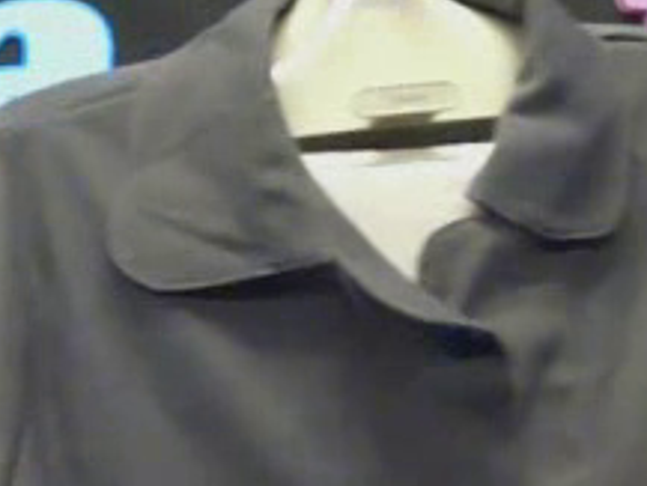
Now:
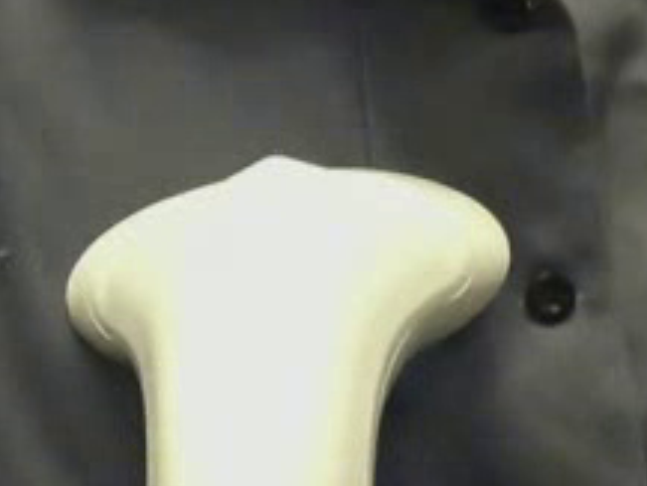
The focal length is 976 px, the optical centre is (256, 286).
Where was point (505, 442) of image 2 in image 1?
out of view
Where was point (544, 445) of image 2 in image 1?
out of view
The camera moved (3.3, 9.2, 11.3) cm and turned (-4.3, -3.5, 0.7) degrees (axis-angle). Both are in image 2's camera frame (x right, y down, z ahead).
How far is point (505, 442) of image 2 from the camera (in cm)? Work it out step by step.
Match in image 1: out of view, so can't triangulate
Depth by eye ≈ 26.6 cm
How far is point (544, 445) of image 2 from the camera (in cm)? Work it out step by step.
Match in image 1: out of view, so can't triangulate
Depth by eye ≈ 26.4 cm
